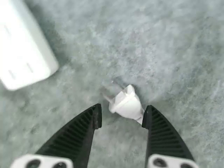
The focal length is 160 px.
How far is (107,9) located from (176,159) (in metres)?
0.10

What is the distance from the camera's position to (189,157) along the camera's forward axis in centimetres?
7.9

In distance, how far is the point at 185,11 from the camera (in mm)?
109

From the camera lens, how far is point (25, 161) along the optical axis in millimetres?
71

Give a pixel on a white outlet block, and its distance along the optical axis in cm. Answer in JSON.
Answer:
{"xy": [24, 52], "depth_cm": 9.1}

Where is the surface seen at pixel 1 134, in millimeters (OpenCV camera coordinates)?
(-97, 43, 133)

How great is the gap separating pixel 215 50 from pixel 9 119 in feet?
0.57

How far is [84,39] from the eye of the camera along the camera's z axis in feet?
0.36

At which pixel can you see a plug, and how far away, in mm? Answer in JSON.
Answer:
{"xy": [125, 103], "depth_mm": 117}

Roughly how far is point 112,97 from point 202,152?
119 mm

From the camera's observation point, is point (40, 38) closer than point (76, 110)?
Yes

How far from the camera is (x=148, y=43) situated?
11.5 cm

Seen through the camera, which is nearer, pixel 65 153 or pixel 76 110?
pixel 65 153

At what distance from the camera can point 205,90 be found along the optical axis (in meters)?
0.14

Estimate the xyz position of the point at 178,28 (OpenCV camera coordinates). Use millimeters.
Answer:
(45, -40, 113)

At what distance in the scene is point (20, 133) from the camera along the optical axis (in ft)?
0.44

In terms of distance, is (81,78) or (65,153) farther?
(81,78)

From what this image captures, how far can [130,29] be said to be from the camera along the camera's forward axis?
0.11m

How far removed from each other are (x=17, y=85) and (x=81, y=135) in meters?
0.05
